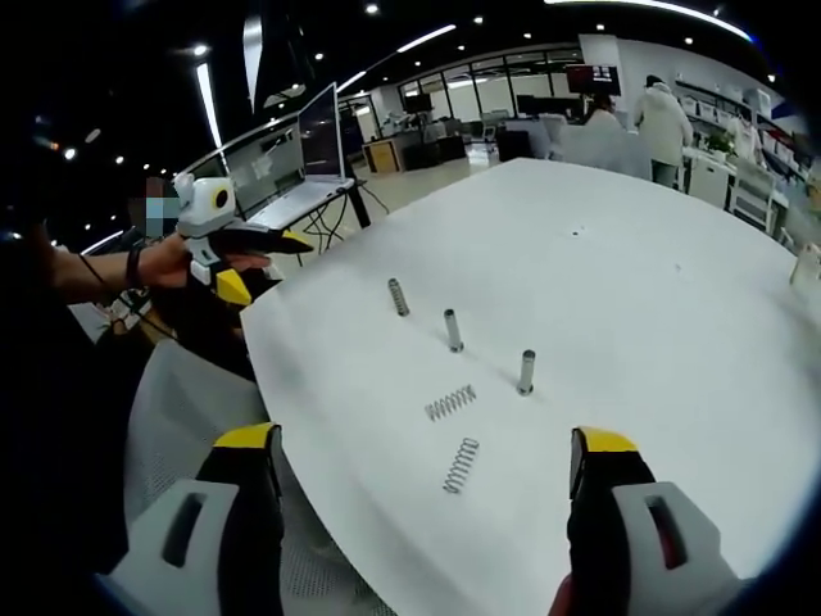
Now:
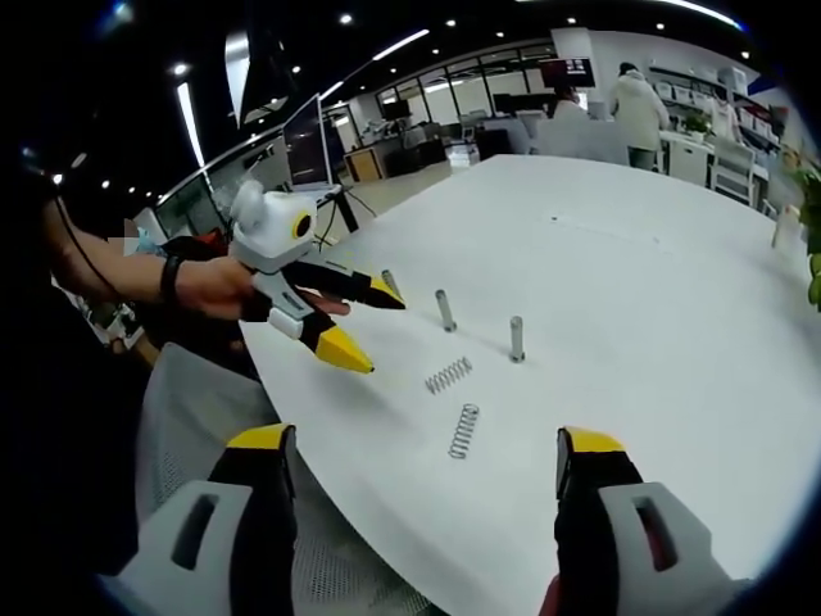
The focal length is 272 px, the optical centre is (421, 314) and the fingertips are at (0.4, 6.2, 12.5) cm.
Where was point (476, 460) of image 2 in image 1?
[473, 494]
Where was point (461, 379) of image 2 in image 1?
[463, 407]
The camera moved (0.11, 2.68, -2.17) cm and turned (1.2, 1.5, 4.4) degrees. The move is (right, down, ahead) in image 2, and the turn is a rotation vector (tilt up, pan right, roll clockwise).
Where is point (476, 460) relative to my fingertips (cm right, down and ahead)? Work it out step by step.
Match in image 1: (473, 494)
Lens distortion: too large to triangulate
Depth ≈ 21.4 cm
Right of the camera ≈ 4.9 cm
Down from the camera ≈ 13.0 cm
Offset = (right, down, depth) − fingertips = (4.9, 13.0, 21.4) − (0.4, 6.2, 12.5) = (4.5, 6.8, 8.9) cm
Between the fingers? no
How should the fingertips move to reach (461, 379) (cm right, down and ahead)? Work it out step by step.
Match in image 1: (463, 407)
Lens distortion: too large to triangulate
Depth ≈ 28.5 cm
Right of the camera ≈ 4.3 cm
Down from the camera ≈ 7.0 cm
Offset = (right, down, depth) − fingertips = (4.3, 7.0, 28.5) − (0.4, 6.2, 12.5) = (3.9, 0.8, 16.0) cm
Between the fingers? no
